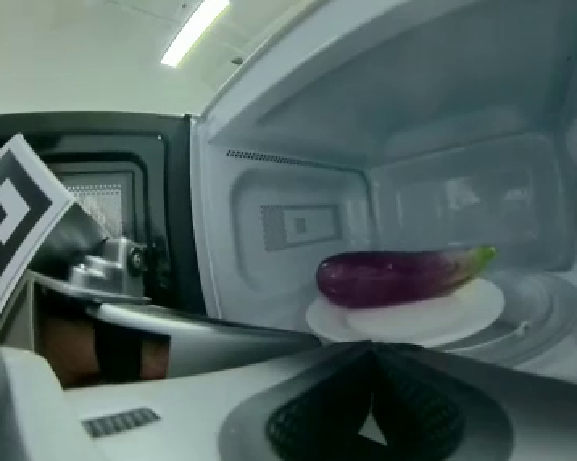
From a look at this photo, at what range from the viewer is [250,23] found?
2638 millimetres

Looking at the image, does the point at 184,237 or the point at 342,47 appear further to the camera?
the point at 184,237

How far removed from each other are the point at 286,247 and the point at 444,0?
27.9cm

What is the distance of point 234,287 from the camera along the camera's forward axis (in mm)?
235

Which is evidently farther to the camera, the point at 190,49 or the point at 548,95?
the point at 190,49

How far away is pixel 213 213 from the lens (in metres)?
0.231

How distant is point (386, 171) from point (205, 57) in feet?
12.742

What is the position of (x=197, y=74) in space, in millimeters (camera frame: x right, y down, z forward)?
(-1527, -2312, 3496)

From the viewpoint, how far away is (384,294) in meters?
0.171

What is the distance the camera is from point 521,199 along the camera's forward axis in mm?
202

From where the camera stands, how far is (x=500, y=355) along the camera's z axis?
0.091 m

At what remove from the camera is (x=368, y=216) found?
0.375 m

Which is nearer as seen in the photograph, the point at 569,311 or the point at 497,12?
the point at 497,12

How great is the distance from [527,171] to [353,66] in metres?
0.249

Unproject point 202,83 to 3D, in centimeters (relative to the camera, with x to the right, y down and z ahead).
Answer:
(-144.4, -220.4, 355.4)

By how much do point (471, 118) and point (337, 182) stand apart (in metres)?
0.200

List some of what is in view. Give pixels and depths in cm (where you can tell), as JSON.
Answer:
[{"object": "purple eggplant", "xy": [395, 279], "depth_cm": 16.8}, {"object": "white plate", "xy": [455, 318]}]

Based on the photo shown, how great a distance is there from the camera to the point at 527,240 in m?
0.202
